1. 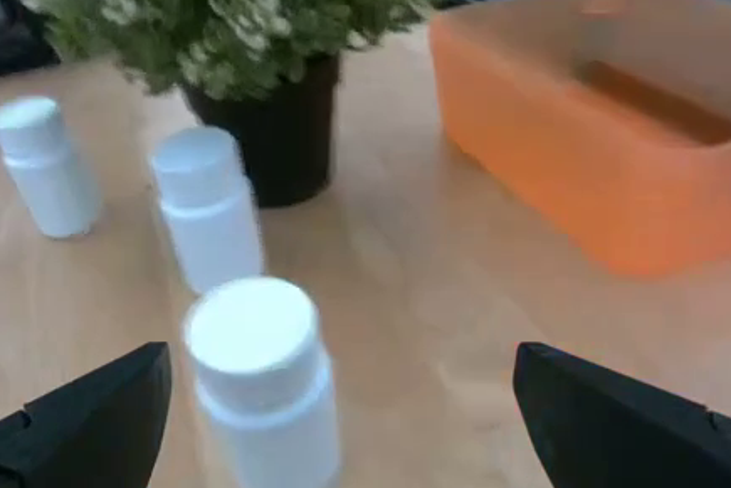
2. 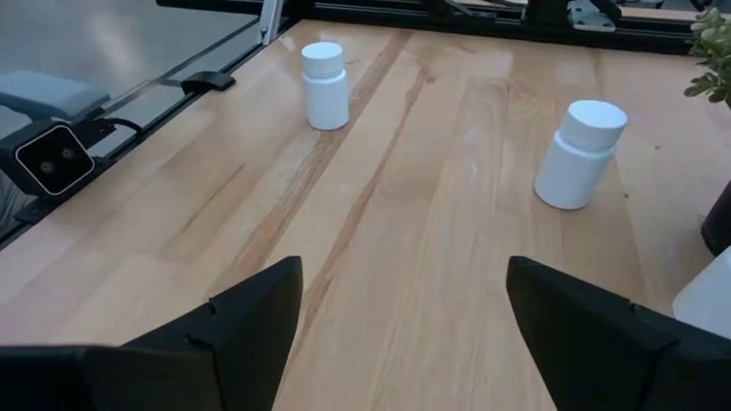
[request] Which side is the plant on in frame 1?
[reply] left
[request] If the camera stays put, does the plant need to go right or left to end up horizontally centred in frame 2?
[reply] left
